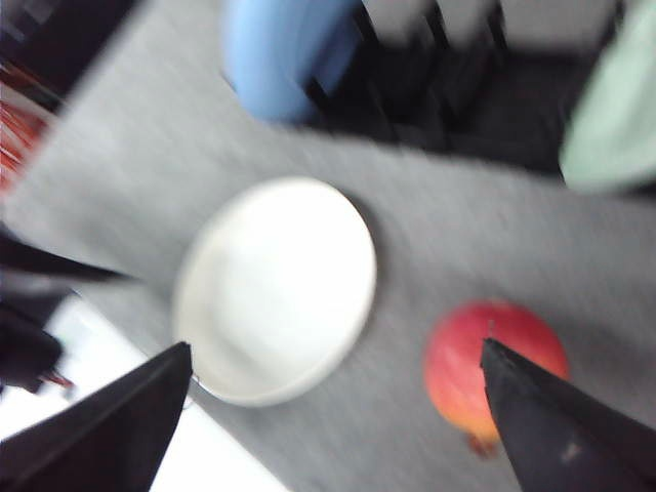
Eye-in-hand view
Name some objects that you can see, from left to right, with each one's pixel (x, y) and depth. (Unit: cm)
- white bowl: [278, 287]; 42.2 cm
- red pomegranate: [453, 374]; 26.4 cm
- black dish rack: [489, 97]; 39.7 cm
- light green plate: [610, 142]; 31.5 cm

